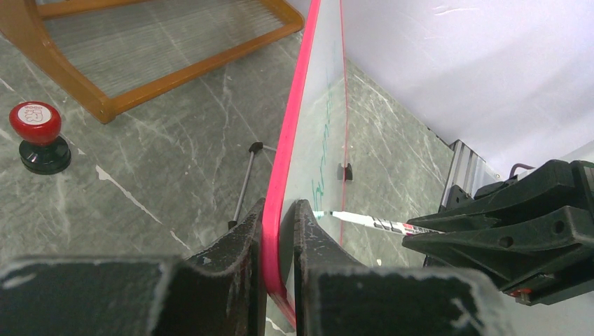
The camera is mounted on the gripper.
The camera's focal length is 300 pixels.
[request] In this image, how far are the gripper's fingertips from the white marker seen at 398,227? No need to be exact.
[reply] 14 centimeters
